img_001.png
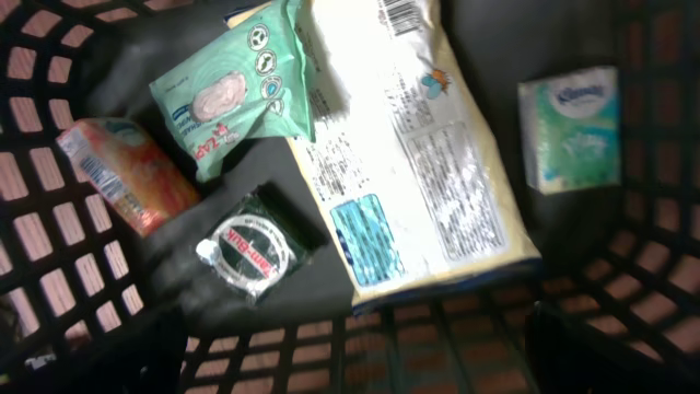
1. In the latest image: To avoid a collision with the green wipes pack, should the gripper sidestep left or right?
right
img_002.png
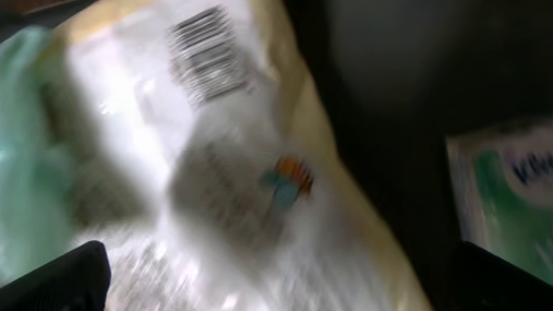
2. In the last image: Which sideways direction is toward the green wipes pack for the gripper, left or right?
right
